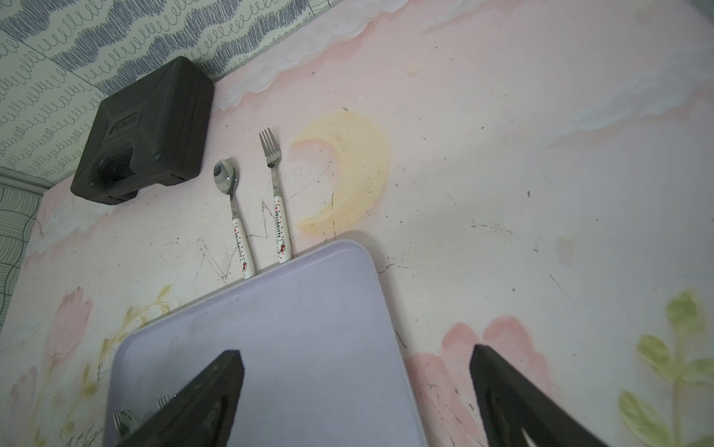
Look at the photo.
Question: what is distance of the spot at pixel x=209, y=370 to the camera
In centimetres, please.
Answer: 8 cm.

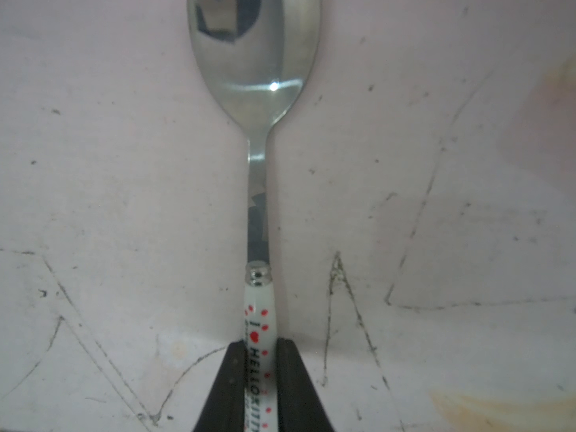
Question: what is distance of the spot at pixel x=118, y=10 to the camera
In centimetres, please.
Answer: 7 cm.

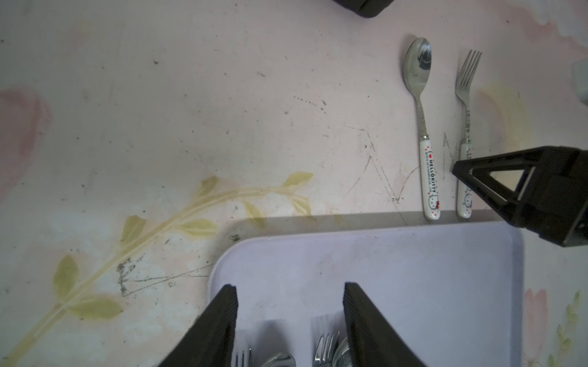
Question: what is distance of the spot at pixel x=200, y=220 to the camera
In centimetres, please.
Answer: 16 cm.

